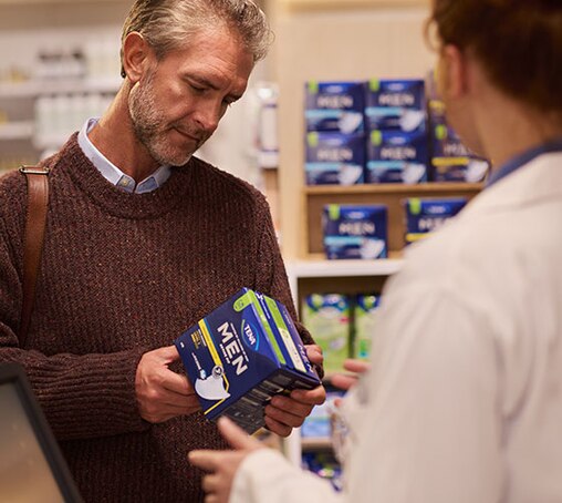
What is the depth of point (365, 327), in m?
3.73
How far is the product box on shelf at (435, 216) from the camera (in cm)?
366.4
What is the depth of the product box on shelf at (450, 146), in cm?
373.6
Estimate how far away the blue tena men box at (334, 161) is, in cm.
370.7
